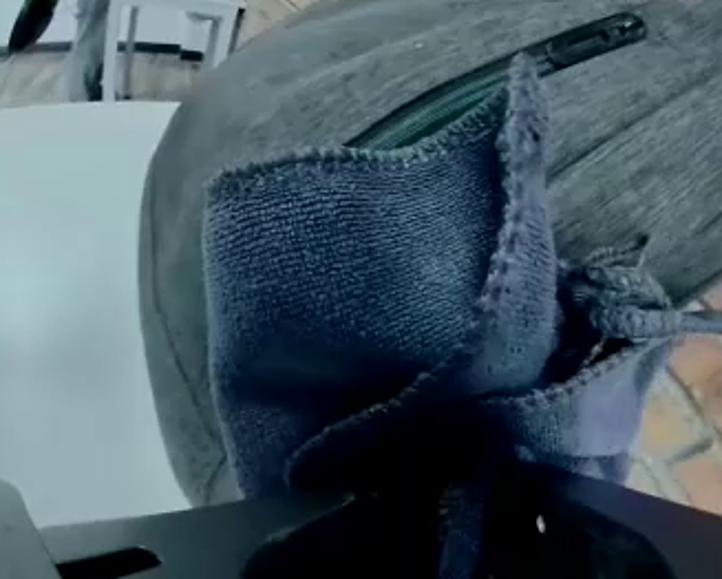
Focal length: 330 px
Find the distance between the spot at (416, 100) and the camera. Tell me briefly. From where the picture was taken, the spot at (416, 100) is about 8.8 cm away.
Range to the spot at (672, 127)? Tell me briefly. Measured from the camera, the spot at (672, 127) is 6.3 cm away.
Find the real distance, not the image one, between the spot at (367, 199) and the spot at (413, 191). Tell me briefly. The distance separating the spot at (367, 199) and the spot at (413, 191) is roughly 1.2 cm.
